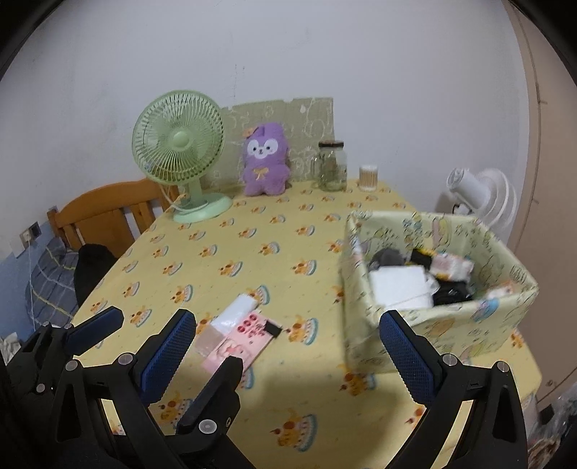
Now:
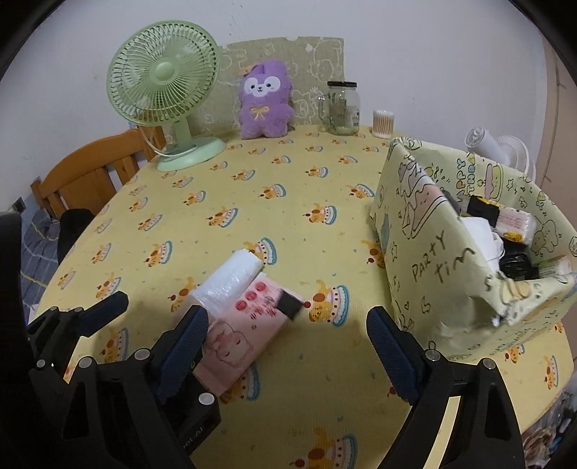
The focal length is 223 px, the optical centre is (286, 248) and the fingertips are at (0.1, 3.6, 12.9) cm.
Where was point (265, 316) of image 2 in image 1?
[257, 336]
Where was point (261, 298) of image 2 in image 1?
[254, 324]
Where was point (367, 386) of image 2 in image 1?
[325, 383]
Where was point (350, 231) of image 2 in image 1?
[324, 279]
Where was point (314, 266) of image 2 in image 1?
[295, 305]
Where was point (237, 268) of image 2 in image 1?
[240, 306]
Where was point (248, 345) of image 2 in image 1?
[248, 354]
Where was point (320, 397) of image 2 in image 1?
[292, 388]
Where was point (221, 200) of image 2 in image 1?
[229, 254]
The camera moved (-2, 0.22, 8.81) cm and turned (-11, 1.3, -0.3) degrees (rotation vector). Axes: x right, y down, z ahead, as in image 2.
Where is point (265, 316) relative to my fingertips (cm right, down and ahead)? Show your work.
In image 1: (257, 336)
Lens distortion: too large to triangulate
Depth ≈ 15.3 cm
Right of the camera = (x − centre x) × depth ÷ focal length = (265 − 286) × 15.3 ÷ 223 = -1.4 cm
Down from the camera = (y − centre y) × depth ÷ focal length = (316 − 248) × 15.3 ÷ 223 = 4.7 cm
From the fingertips = (right, down, depth) − fingertips = (-1.4, 4.7, 15.3) − (0.1, 3.6, 12.9) = (-1.5, 1.1, 2.4) cm
Is that point where the fingertips would close? no
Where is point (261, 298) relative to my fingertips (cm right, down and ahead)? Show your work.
In image 1: (254, 324)
Lens distortion: too large to triangulate
Depth ≈ 16.0 cm
Right of the camera = (x − centre x) × depth ÷ focal length = (261 − 286) × 16.0 ÷ 223 = -1.8 cm
Down from the camera = (y − centre y) × depth ÷ focal length = (298 − 248) × 16.0 ÷ 223 = 3.6 cm
From the fingertips = (right, down, depth) − fingertips = (-1.8, 3.6, 16.0) − (0.1, 3.6, 12.9) = (-1.9, 0.0, 3.1) cm
Is that point where the fingertips would close? no
